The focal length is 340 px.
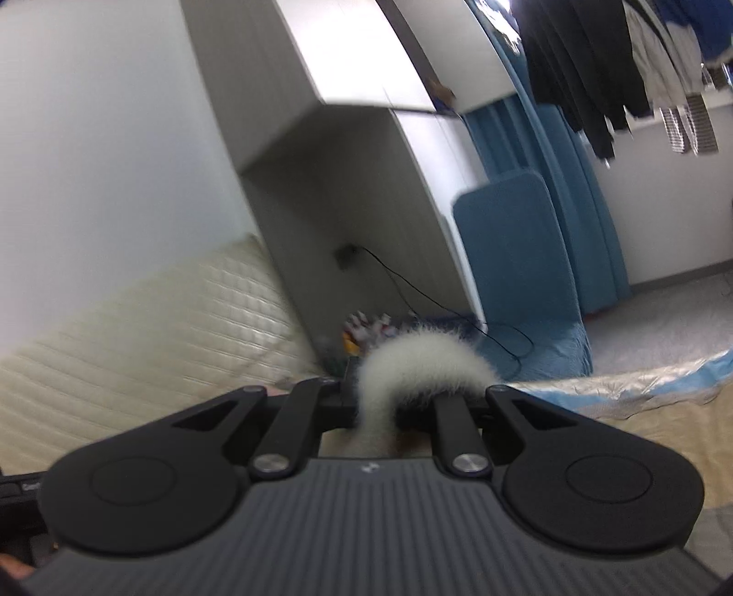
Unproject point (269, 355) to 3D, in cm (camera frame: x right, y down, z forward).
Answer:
(-31.4, 22.1, 100.0)

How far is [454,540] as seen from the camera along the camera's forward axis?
0.04m

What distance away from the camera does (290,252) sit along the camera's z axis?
3.924 ft

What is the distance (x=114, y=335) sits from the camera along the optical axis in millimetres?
686

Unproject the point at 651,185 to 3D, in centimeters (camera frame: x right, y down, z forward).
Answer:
(153.5, -54.1, 133.0)

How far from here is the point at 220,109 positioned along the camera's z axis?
1023mm

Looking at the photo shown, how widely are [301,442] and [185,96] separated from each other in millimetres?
1480

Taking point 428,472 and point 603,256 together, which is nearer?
point 428,472

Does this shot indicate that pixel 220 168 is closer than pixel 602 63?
No

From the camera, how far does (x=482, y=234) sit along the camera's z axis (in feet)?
3.68

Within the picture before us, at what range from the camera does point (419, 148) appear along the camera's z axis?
1.16m

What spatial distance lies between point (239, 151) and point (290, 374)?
0.77m

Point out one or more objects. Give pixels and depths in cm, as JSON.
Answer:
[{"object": "grey wardrobe", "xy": [348, 184], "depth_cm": 129.9}, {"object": "quilted cream headboard", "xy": [161, 312], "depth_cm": 79.5}, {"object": "beige cover", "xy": [643, 416], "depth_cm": 33.9}]

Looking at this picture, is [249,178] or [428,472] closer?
[428,472]

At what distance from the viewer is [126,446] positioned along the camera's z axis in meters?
0.05

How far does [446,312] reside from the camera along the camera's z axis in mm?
1261

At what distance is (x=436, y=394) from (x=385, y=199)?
1209 millimetres

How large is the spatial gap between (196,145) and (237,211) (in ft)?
1.06
